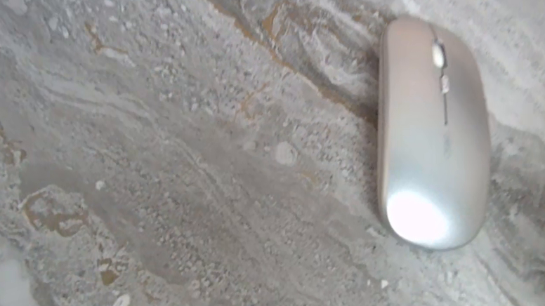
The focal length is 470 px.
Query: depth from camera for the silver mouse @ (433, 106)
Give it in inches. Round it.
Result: I'd say 9 in.
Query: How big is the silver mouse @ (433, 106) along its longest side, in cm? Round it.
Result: 10 cm, roughly.
